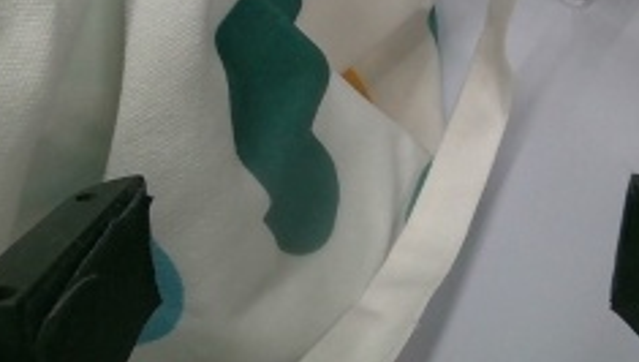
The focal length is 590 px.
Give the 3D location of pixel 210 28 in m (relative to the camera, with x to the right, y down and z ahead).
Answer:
(-0.027, -0.038, 0.145)

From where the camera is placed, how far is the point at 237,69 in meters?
0.164

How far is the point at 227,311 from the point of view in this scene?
0.172m

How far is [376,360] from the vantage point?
19.6cm

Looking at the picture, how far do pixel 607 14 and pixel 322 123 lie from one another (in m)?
0.221

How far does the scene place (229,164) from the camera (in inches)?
6.13

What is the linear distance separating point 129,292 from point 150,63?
0.064m

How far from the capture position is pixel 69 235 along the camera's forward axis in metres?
0.077

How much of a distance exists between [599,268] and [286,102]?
169mm

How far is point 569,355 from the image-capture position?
242 mm

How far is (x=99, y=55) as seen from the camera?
0.138m

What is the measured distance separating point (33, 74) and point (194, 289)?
0.225ft

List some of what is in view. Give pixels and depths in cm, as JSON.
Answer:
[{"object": "strap", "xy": [455, 181], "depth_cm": 21.5}, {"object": "bag", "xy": [156, 88], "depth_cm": 13.5}]

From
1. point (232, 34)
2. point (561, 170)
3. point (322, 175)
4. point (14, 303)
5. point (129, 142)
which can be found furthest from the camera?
point (561, 170)

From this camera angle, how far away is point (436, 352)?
9.53 inches

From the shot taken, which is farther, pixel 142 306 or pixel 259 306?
pixel 259 306

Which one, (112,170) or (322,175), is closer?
(112,170)

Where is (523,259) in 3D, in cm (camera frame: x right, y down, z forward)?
(9.1, 3.5, 26.2)
